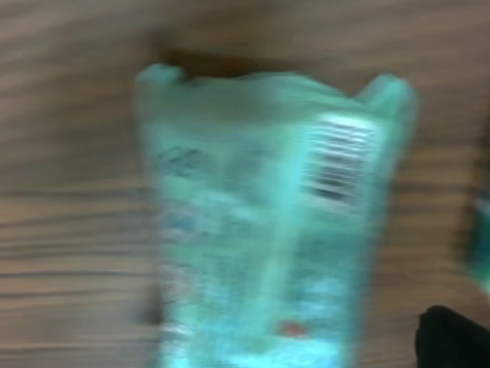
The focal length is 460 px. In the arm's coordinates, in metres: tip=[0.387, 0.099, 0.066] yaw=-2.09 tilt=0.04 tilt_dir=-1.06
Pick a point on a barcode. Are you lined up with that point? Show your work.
Barcode: at (341, 140)
Going straight down, the gripper lands at: (195, 180)
Offset right in the image ~ 0.044 m
Offset up in the image ~ 0.022 m
Image right, in the arm's axes = (cos(yaw), sin(yaw)) = (cos(-2.09), sin(-2.09)) = (-0.496, -0.868)
Image up, in the arm's axes = (-sin(yaw), cos(yaw)) = (0.868, -0.496)
Move = offset right * image right + offset up * image up = 0.044 * (-0.496, -0.868) + 0.022 * (0.868, -0.496) = (-0.003, -0.049) m
Target = tip + move = (0.387, 0.099) + (-0.003, -0.049) = (0.384, 0.050) m
Length of the move = sqrt((-0.003)**2 + (-0.049)**2) = 0.049 m
Lined up (within 0.02 m)? 0.049 >= 0.02, so no
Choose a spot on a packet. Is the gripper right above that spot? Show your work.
Packet: at (273, 152)
Going straight down, the gripper lands at: (195, 180)
Offset right in the image ~ 0.023 m
Offset up in the image ~ 0.018 m
Image right, in the arm's axes = (cos(yaw), sin(yaw)) = (cos(-2.09), sin(-2.09)) = (-0.496, -0.868)
Image up, in the arm's axes = (-sin(yaw), cos(yaw)) = (0.868, -0.496)
Move = offset right * image right + offset up * image up = 0.023 * (-0.496, -0.868) + 0.018 * (0.868, -0.496) = (0.004, -0.029) m
Target = tip + move = (0.387, 0.099) + (0.004, -0.029) = (0.391, 0.070) m
Length of the move = sqrt(0.004**2 + (-0.029)**2) = 0.029 m
Lined up (within 0.02 m)? 0.029 >= 0.02, so no
